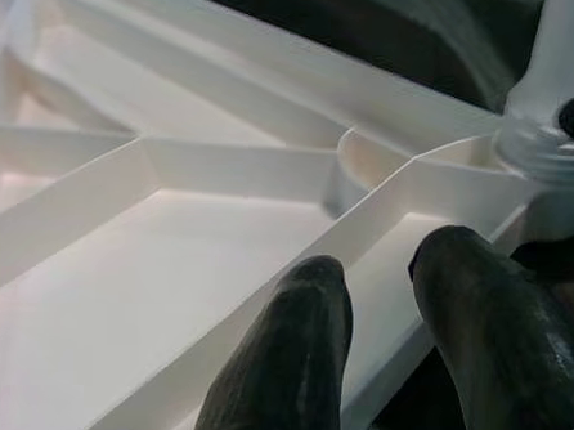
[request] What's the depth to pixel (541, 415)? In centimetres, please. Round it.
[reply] 6
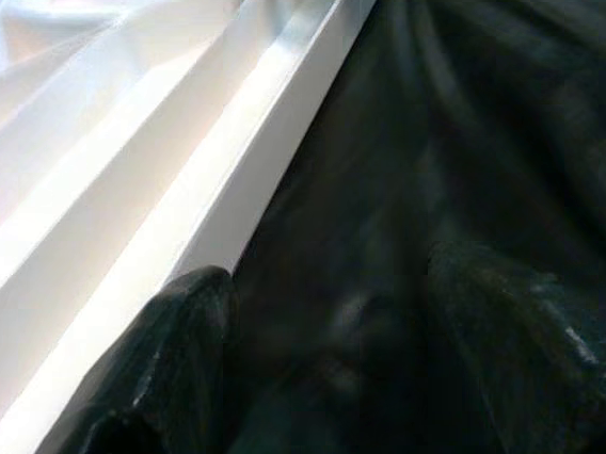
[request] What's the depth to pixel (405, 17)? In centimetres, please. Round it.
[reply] 25
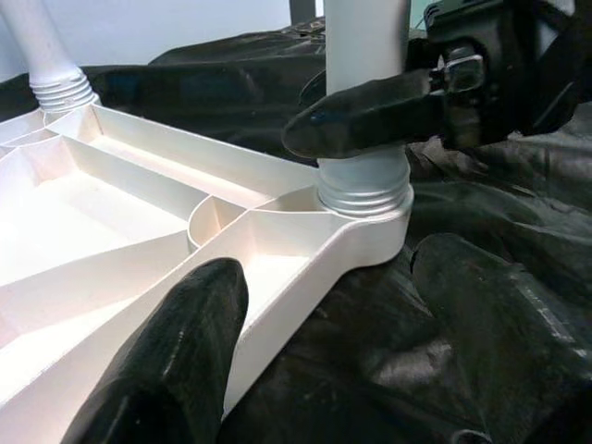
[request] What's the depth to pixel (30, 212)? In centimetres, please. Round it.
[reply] 24
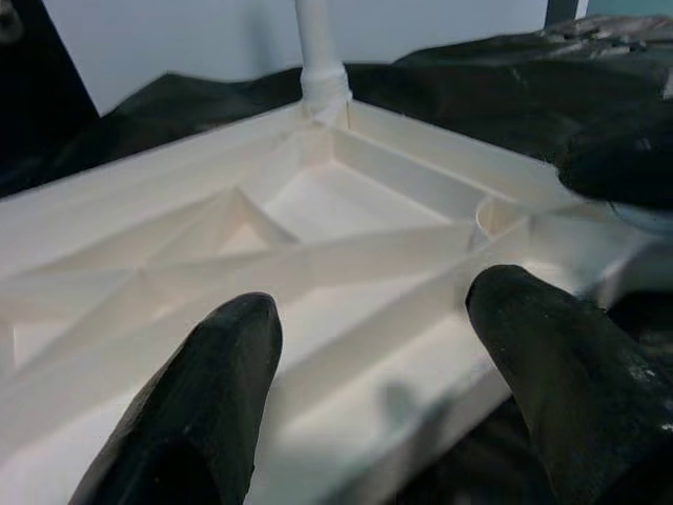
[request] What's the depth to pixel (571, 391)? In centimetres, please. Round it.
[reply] 7
